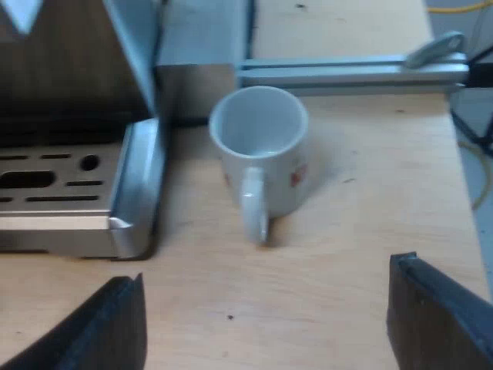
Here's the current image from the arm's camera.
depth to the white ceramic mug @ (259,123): 44 cm
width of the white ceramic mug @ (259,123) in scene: 7 cm
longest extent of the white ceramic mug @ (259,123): 12 cm
